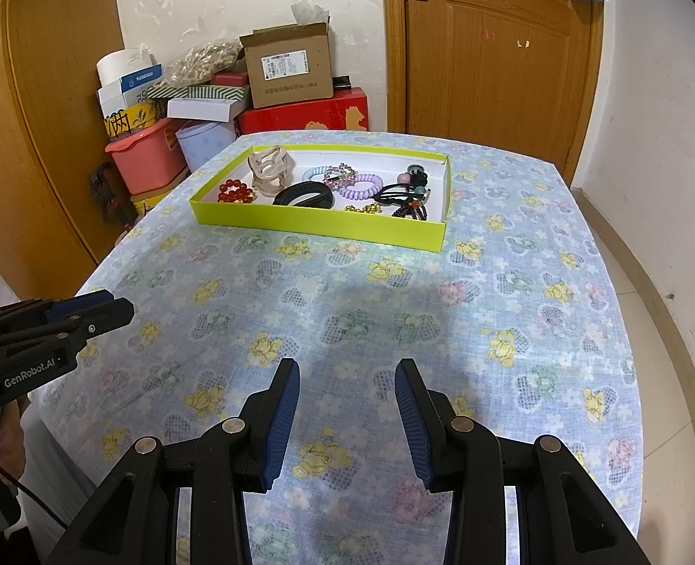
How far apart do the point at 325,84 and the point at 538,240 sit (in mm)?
775

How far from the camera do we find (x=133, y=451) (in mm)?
56

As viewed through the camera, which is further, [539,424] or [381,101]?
[381,101]

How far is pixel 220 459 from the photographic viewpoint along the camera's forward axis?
6.0 cm

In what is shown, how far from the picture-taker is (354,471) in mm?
149

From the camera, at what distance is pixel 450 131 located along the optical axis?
983mm

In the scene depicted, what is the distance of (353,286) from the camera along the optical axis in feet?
0.802

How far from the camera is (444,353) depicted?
0.197 metres

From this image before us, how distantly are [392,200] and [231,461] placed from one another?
0.290 metres

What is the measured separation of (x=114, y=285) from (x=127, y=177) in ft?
2.460

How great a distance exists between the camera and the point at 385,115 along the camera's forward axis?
973 mm

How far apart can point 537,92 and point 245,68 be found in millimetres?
1048

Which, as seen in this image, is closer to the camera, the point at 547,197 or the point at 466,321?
the point at 466,321

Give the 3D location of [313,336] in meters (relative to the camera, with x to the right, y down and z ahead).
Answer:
(-0.024, 0.039, 0.214)

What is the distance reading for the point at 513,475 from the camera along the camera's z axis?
0.060 meters

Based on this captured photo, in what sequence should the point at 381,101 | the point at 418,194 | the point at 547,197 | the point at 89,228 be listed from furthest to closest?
the point at 381,101 > the point at 89,228 > the point at 547,197 > the point at 418,194

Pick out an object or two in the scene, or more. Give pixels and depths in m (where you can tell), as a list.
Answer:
- red bead bracelet (234, 191)
- black band (305, 195)
- blue floral cloth (445, 306): 0.224 m
- lime-green shallow box (317, 225): 0.282 m

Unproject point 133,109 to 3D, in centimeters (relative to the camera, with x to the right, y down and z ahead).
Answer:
(-64.0, -52.8, 62.6)
